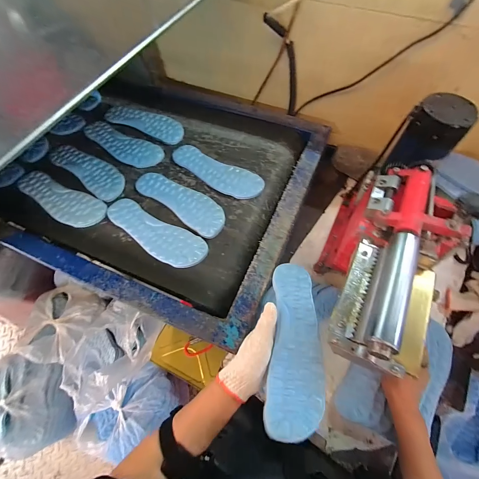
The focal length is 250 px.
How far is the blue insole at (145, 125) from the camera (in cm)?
66.1
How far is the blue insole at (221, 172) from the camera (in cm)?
58.4
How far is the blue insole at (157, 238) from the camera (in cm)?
51.0
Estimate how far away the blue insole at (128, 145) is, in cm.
62.9
